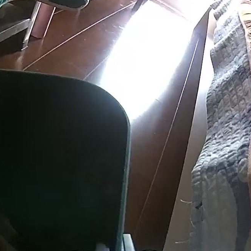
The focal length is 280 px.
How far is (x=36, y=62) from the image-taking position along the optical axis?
0.744 m

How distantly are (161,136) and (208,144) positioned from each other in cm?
40.0

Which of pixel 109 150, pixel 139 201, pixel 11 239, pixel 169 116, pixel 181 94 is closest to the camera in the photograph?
pixel 109 150

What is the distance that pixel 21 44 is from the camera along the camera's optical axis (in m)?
0.728

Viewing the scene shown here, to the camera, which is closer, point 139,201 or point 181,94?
point 139,201

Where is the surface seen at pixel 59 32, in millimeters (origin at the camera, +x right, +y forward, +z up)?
(-216, 906, 319)

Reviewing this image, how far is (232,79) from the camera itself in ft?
1.440

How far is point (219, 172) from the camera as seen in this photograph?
27.6cm

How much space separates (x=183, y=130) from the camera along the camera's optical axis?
2.670ft

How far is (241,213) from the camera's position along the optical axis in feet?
0.712

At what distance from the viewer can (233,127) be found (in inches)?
13.53

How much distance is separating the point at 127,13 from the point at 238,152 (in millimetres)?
1193

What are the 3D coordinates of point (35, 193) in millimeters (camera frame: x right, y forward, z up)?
(-77, 229, -56)

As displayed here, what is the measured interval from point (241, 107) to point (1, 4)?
0.493 meters

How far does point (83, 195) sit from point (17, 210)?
0.069 metres

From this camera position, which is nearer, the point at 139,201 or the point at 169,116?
the point at 139,201

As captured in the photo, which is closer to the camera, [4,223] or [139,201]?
[4,223]

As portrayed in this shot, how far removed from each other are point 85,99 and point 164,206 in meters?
0.447

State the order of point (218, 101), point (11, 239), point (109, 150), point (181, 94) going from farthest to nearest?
point (181, 94), point (218, 101), point (11, 239), point (109, 150)

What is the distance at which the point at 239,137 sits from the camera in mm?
309

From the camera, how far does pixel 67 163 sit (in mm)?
218

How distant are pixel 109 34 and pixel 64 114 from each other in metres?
0.918

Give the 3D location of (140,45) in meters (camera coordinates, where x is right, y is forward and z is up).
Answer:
(0.059, 1.108, 0.321)
